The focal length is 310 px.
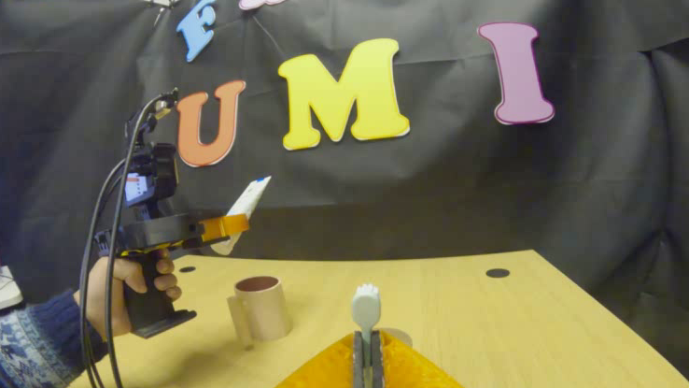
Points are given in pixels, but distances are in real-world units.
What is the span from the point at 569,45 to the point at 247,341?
1.009 m

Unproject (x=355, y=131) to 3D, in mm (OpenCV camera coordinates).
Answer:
(27, -187, 773)

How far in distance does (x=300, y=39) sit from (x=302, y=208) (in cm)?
59.7

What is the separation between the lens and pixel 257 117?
2.876 ft

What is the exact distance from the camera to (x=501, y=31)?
571mm

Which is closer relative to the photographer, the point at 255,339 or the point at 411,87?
the point at 255,339

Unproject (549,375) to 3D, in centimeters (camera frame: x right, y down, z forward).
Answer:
(24.0, 24.7, 23.1)

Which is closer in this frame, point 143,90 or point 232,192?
point 232,192

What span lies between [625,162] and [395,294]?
0.684m

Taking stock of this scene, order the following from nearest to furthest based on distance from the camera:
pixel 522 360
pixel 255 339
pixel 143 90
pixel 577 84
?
pixel 522 360
pixel 255 339
pixel 577 84
pixel 143 90

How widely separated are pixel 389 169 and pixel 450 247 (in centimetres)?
28.0

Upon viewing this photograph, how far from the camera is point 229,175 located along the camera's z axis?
0.911 meters

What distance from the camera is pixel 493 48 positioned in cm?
59.0

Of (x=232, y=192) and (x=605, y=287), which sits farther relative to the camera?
(x=232, y=192)

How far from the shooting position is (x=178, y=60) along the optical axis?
1019mm

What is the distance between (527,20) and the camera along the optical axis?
55.0cm

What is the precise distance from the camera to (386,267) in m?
0.732

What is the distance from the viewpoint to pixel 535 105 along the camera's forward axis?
575 mm

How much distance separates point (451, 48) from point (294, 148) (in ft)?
1.737

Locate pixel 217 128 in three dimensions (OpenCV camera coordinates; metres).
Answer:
(-0.430, -0.250, 0.930)

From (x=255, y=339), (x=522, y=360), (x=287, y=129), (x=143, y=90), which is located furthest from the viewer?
(x=143, y=90)

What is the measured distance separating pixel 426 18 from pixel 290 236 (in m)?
0.810

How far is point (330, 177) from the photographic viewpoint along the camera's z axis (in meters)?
0.804
